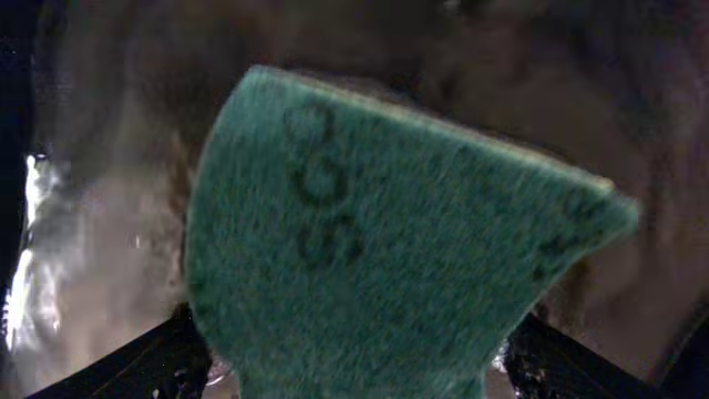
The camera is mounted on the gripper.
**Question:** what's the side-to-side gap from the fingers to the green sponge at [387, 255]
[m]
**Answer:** right 0.006 metres

